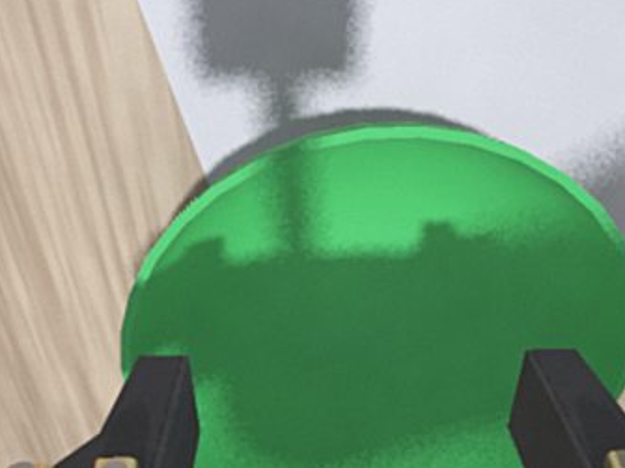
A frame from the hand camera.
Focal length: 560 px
Q: camera to the point at column 372, row 30 longer than camera to the bowl seen at column 379, row 321?
A: no
Q: I'd like the distance from the camera to the point at column 83, row 122.
A: 19.4 centimeters
Q: Need depth of the point at column 202, row 27 from the camera.
A: 18.1 centimeters
Q: How much distance lies between the point at column 448, row 342 and the bowl seen at column 379, row 321, point to point?
A: 3.2 centimeters
